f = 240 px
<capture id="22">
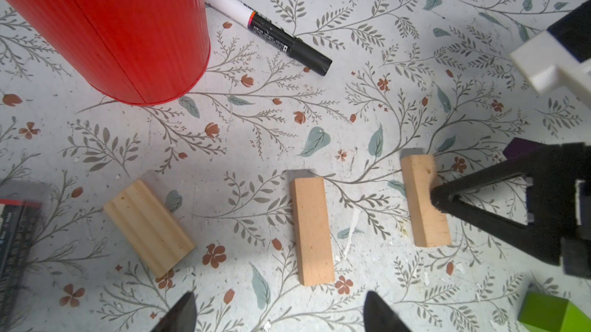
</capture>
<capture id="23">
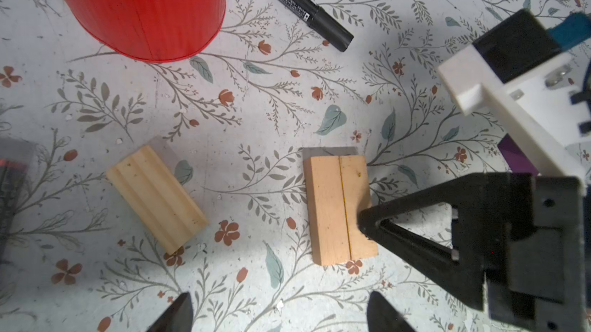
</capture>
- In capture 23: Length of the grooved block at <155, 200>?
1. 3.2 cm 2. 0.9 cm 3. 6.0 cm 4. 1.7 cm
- 3.
